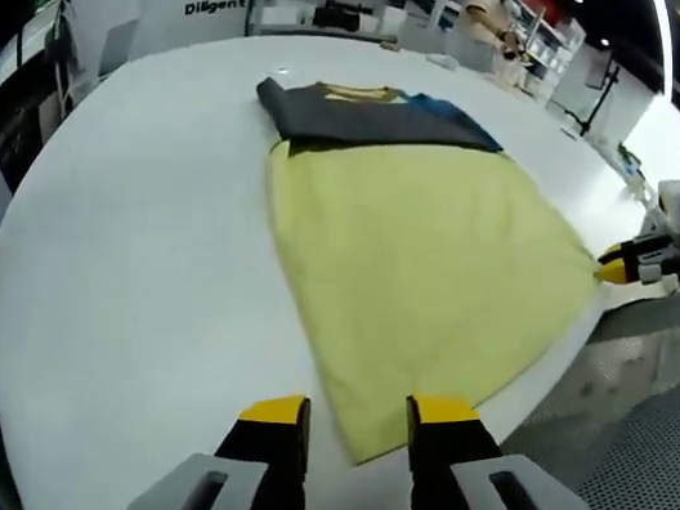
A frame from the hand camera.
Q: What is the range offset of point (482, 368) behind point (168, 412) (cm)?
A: 4.0 centimetres
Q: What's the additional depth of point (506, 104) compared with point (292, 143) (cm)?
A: 44.3 centimetres
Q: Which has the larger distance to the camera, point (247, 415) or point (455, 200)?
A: point (455, 200)
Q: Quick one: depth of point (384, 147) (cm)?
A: 27.1 centimetres
